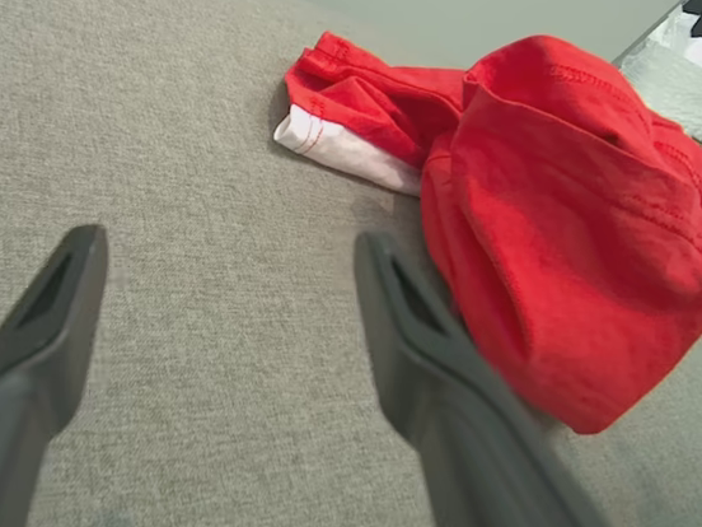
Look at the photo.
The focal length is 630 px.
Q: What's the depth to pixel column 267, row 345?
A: about 0.207 meters
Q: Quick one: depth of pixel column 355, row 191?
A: about 0.298 meters
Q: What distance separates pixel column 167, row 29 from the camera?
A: about 0.282 meters
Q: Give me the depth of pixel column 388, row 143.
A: about 0.304 meters
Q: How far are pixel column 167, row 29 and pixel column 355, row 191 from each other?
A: about 0.119 meters
